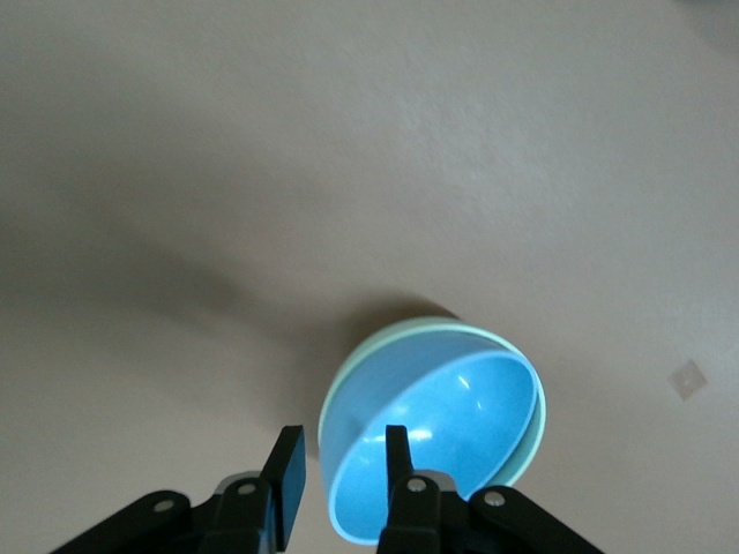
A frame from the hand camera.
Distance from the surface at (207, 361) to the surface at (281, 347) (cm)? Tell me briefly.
About 4.8 cm apart.
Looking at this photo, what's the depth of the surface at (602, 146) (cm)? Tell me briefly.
About 27.5 cm from the camera.
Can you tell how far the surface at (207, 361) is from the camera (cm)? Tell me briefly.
Around 28.6 cm.
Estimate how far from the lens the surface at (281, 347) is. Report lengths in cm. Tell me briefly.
28.9 cm.
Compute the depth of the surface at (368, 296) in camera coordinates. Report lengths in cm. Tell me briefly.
About 28.6 cm from the camera.
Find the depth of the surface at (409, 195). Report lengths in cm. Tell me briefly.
It's about 26.9 cm away.
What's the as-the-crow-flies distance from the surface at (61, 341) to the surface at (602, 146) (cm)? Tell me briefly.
The distance is about 35.2 cm.
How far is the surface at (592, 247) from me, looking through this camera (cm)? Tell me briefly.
It's about 29.5 cm away.
